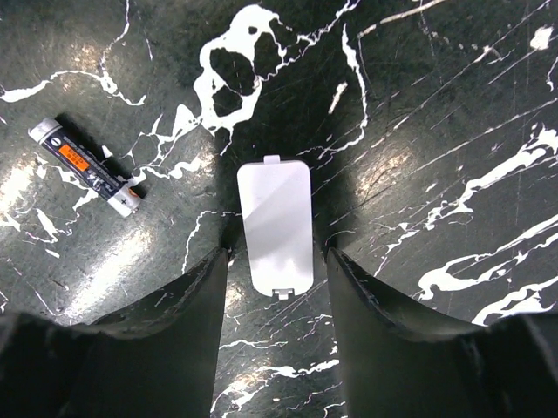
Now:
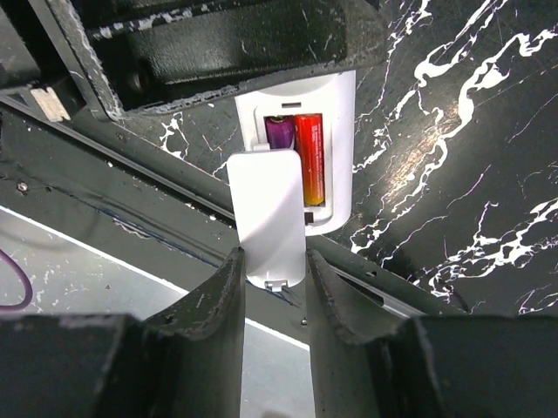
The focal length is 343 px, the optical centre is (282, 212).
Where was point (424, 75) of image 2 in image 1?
[433, 286]
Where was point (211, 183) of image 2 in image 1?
hidden
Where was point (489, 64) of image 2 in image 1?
[530, 292]
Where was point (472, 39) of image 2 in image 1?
[519, 257]
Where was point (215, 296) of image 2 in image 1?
on the gripper
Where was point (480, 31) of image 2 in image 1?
[535, 250]
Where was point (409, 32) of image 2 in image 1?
[429, 227]
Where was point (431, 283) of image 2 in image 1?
out of view
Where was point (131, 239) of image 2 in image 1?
out of view
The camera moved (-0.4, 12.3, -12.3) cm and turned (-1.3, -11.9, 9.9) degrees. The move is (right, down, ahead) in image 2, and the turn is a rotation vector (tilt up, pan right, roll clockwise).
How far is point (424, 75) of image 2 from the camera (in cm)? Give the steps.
Same point in image 1: (433, 286)
Lens distortion: small
Without the rotation = (433, 286) rotated by (1.3, 11.9, -9.9) degrees = (539, 250)
Shift in y = 250 - 75 = 175 px
Pixels from centre = 250 - 212 = 38 px
Depth = (focal length × move down - pixels from centre × move ahead) / shift = (343 × 12.3 - 38 × (-12.3)) / 175 = (4218.9 - (-467.4)) / 175 = 4686.3 / 175 = 26.8 cm
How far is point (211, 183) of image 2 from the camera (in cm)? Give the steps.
Same point in image 1: hidden, so can't triangulate
Depth by eye ≈ 34.2 cm
